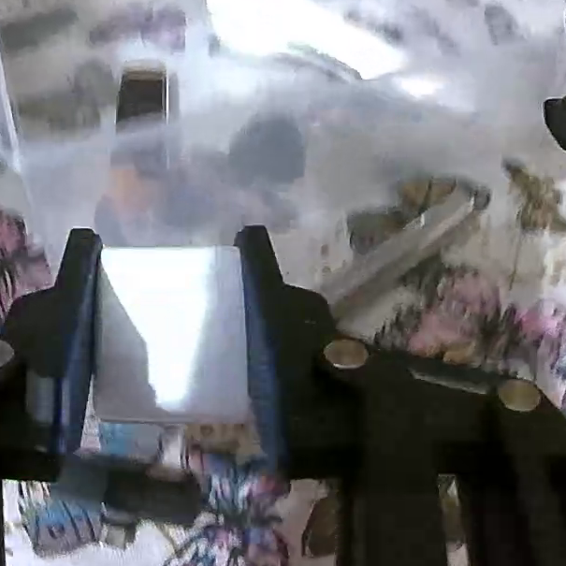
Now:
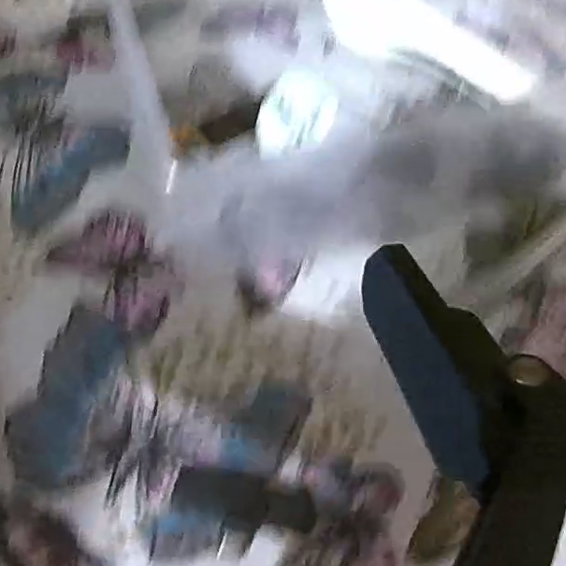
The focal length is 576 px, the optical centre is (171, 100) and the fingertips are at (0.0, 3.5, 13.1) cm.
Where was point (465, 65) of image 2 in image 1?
[355, 58]
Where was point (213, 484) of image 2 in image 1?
[91, 474]
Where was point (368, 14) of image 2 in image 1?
[248, 10]
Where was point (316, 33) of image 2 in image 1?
[202, 35]
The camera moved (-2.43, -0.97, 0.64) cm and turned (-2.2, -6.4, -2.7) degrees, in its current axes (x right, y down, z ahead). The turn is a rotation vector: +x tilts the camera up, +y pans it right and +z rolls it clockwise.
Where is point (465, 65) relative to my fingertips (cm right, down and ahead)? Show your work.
Match in image 1: (355, 58)
Lens distortion: too large to triangulate
Depth by eye: about 25.0 cm
Right of the camera: about 14.1 cm
Down from the camera: about -1.7 cm
Offset = (right, down, depth) - fingertips = (14.1, -1.7, 25.0) - (0.0, 3.5, 13.1) = (14.1, -5.2, 11.9) cm
Between the fingers? no
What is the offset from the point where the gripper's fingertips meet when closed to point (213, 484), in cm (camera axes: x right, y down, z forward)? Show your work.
Match in image 1: (91, 474)
Lens distortion: too large to triangulate
Depth by eye: about 14.3 cm
Right of the camera: about 1.3 cm
Down from the camera: about 11.4 cm
Offset = (right, down, depth) - fingertips = (1.3, 11.4, 14.3) - (0.0, 3.5, 13.1) = (1.3, 7.9, 1.2) cm
Between the fingers? no
